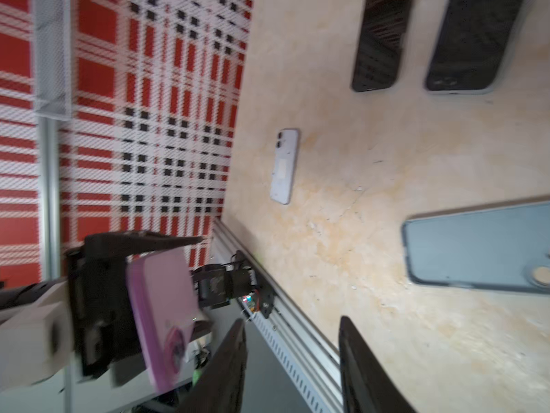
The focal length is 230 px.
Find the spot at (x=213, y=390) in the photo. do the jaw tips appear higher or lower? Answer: Higher.
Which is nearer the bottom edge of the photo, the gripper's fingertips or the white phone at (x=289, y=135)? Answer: The gripper's fingertips.
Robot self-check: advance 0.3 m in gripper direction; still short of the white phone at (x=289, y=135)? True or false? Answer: True.
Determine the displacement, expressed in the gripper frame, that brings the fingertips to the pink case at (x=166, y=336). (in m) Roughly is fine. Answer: left: 0.07 / down: 0.03 / forward: 0.02
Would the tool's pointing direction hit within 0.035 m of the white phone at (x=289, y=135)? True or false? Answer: True.
